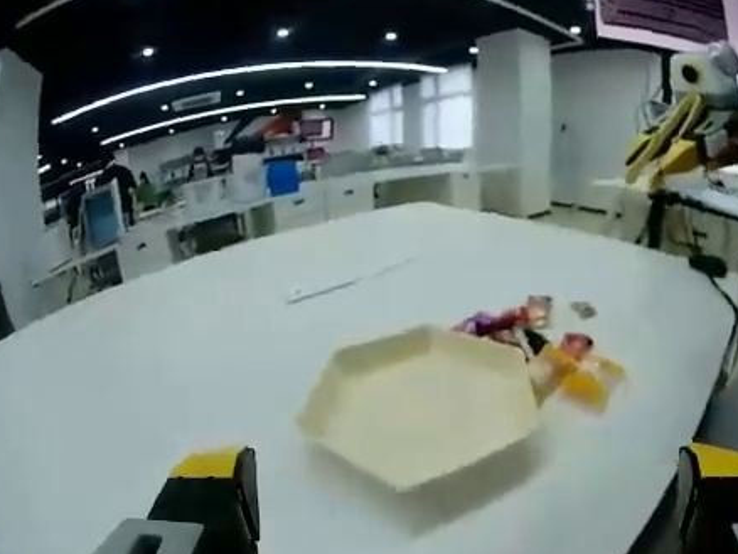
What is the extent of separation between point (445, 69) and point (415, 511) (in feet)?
20.561

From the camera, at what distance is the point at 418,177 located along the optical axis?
3422mm

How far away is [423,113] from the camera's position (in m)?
5.699

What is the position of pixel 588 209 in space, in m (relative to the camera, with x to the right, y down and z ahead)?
(2.919, -0.981, 4.111)

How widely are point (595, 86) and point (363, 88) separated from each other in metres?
4.160

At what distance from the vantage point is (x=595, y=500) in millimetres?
181

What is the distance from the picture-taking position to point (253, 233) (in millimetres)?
3095

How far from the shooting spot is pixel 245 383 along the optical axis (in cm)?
40.1

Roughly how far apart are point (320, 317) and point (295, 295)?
11.4 centimetres

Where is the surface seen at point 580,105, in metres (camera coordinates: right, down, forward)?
(2.702, -2.449, 3.827)

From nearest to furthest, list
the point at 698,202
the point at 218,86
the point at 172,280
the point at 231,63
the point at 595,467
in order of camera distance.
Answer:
the point at 595,467, the point at 698,202, the point at 172,280, the point at 231,63, the point at 218,86

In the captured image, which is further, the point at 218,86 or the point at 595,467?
the point at 218,86

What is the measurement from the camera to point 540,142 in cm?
400.8

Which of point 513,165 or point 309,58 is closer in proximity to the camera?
point 513,165

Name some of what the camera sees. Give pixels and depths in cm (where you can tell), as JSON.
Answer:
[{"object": "white table", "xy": [150, 389]}, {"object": "wall monitor", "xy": [673, 2]}, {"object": "cream hexagonal tray", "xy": [420, 406], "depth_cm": 31.8}]

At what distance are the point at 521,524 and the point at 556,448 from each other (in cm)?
8.3

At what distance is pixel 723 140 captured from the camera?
197mm

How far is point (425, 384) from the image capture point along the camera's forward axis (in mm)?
349
